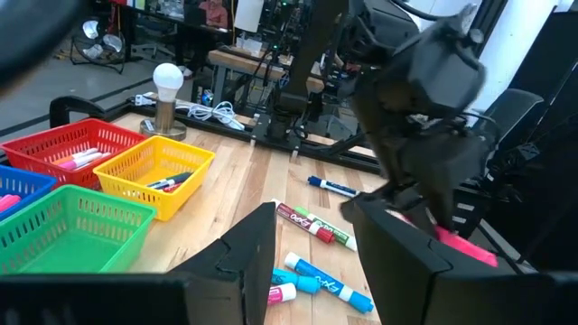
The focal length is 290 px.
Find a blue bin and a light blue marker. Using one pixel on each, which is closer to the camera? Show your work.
Blue bin: at (23, 183), depth ≈ 33.9 cm
Light blue marker: at (295, 263), depth ≈ 38.1 cm
Compare the depths: 33.9 < 38.1
Closer to the camera: blue bin
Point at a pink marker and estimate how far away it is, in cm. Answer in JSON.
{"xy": [282, 292], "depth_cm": 33.4}
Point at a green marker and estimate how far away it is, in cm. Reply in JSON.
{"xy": [346, 239], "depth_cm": 46.1}
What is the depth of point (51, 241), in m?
0.323
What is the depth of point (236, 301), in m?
0.055
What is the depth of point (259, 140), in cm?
71.1
